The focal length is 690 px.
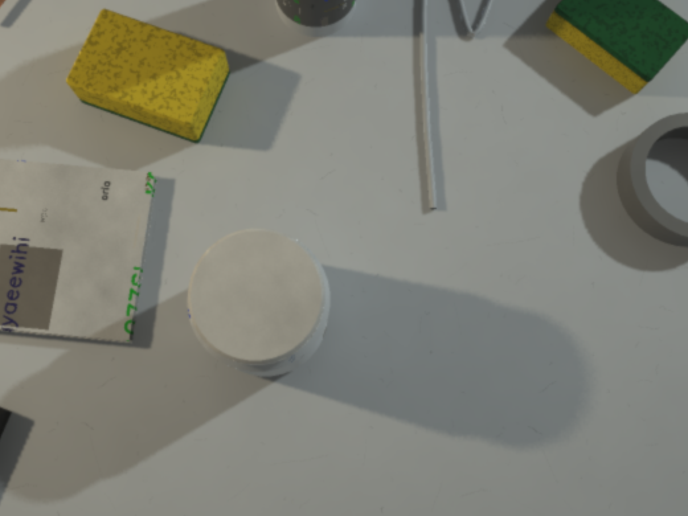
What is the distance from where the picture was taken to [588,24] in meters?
0.53

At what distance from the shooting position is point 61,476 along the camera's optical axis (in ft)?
1.55

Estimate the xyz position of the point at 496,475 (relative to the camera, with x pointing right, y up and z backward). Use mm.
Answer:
(105, -151, -488)

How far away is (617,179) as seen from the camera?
0.54 meters

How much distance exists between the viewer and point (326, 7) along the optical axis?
51.1 cm

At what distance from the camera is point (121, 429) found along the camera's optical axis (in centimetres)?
48.2

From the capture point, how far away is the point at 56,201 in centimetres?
50.4

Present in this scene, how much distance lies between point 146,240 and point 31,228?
85 mm

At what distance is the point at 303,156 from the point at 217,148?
6.7 centimetres

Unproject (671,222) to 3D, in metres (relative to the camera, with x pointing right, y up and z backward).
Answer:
(0.234, 0.025, -0.506)

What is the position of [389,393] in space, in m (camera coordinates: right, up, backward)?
(0.032, -0.097, -0.496)

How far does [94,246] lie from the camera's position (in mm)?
498

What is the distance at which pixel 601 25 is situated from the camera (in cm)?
53.2

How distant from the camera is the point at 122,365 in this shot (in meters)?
0.49
